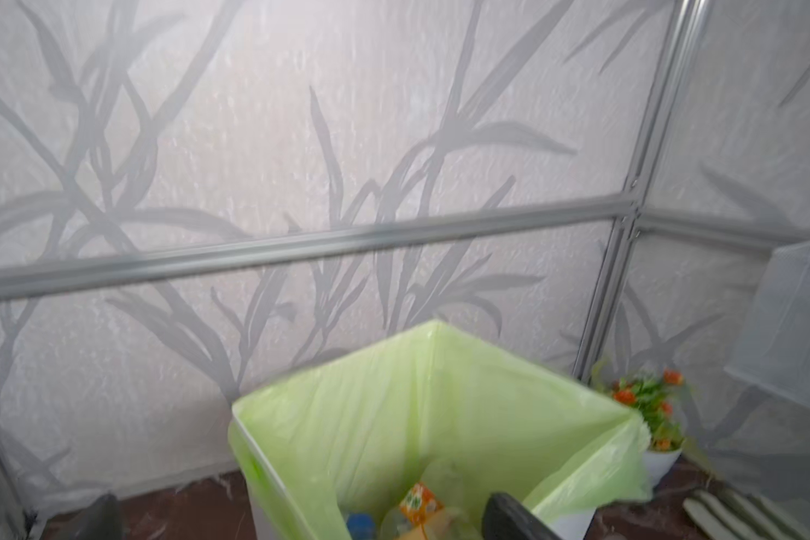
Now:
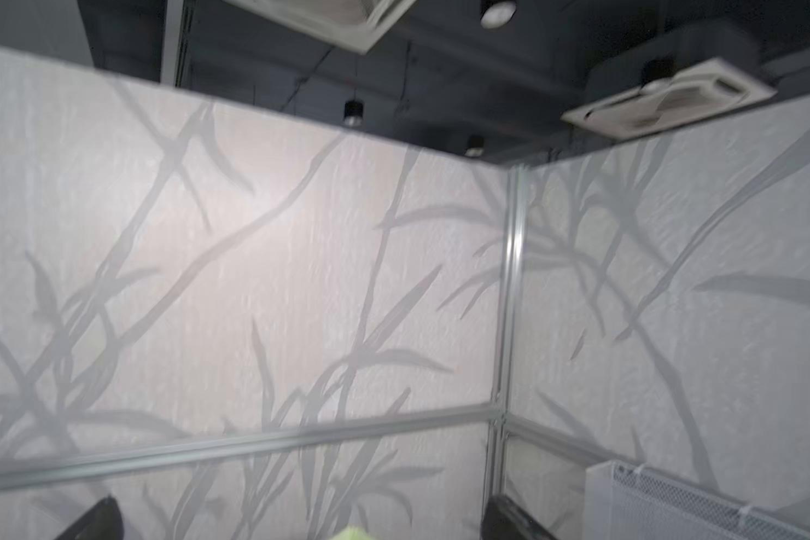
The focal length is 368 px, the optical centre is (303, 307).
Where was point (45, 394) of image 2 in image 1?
[89, 189]
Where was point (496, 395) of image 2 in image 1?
[633, 183]
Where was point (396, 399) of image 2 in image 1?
[495, 192]
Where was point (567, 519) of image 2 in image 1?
[708, 324]
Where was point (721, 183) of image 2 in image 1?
out of view
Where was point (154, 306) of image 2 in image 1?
[186, 72]
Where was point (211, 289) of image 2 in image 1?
[254, 42]
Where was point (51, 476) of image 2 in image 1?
[117, 276]
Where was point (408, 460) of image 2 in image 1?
[502, 266]
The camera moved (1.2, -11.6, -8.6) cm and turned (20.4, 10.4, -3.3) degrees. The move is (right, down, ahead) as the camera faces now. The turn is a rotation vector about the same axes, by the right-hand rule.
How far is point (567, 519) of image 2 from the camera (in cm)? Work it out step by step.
Match in image 1: (708, 324)
Lens distortion: small, but non-square pixels can throw off triangulation
Estimated depth ≈ 79.4 cm
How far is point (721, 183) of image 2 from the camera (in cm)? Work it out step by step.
Match in image 1: out of view, so can't triangulate
Estimated depth ≈ 59.5 cm
